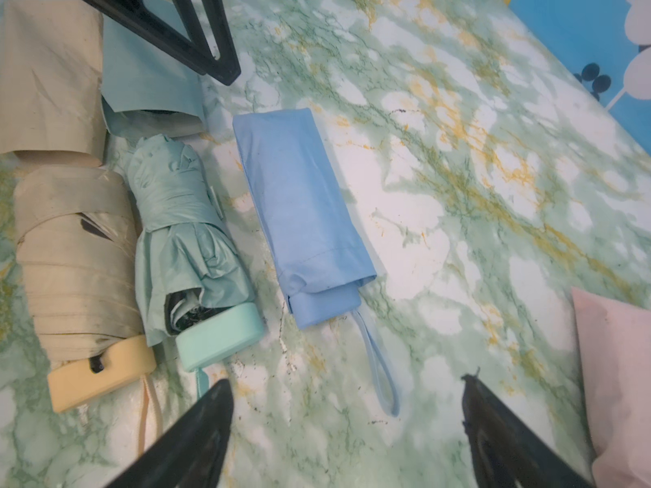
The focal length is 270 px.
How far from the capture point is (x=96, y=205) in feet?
0.682

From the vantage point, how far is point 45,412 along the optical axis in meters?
0.195

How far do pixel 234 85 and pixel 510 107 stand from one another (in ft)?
1.071

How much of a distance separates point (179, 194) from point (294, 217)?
0.292ft

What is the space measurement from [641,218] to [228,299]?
1.419 feet

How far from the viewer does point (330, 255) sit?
0.205 meters

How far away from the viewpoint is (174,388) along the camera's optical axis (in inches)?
8.04

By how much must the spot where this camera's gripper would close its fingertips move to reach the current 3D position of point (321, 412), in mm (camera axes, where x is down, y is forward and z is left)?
(67, 109, 8)

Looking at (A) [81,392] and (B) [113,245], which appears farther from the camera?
(B) [113,245]

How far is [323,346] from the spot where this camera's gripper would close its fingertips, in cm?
12.7

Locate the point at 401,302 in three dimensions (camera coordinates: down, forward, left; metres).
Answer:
(0.047, 0.235, -0.068)

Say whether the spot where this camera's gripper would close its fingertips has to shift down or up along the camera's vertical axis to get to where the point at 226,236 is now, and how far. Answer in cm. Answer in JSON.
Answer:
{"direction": "up", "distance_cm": 5.5}

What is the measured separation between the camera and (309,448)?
197 mm

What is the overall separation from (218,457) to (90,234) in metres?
0.176

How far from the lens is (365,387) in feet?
0.695

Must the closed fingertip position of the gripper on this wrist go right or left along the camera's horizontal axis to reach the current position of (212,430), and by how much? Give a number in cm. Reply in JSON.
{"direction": "left", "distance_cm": 4.3}

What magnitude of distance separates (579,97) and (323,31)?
13.61 inches

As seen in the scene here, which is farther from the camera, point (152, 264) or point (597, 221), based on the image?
point (597, 221)

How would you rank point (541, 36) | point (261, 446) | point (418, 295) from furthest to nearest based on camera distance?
point (541, 36) > point (418, 295) > point (261, 446)

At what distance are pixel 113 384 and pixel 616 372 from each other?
1.138ft

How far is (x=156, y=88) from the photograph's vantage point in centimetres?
24.1

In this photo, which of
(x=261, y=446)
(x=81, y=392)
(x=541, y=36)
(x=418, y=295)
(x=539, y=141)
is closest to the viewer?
(x=81, y=392)

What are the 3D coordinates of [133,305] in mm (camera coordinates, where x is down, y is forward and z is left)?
(40, 199, 133)

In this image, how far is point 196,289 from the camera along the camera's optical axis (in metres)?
0.176

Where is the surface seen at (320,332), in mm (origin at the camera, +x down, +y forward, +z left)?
(66, 223, 3)

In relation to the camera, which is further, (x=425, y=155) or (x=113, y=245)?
(x=425, y=155)

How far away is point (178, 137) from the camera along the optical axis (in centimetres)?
27.2
